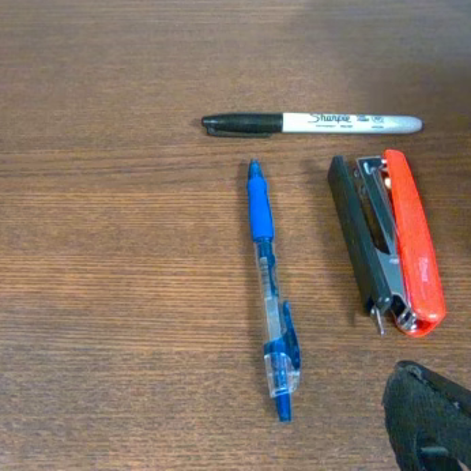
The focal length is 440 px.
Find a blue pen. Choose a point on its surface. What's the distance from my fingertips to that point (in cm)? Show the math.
Where the fingertips would meet: at (171, 383), depth ≈ 9.5 cm
Blue pen: at (281, 342), depth ≈ 20.1 cm
Forward = object depth − fingertip depth = 20.1 − 9.5 = 10.6 cm
Right of the fingertips ≈ 4.9 cm
Down from the fingertips ≈ 1.9 cm
Distance = √(forward² + right² + down²) = √(10.6² + 4.9² + 1.9²) = 11.8 cm
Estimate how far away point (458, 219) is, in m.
0.243
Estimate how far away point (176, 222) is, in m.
0.250
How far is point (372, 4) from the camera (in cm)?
36.4
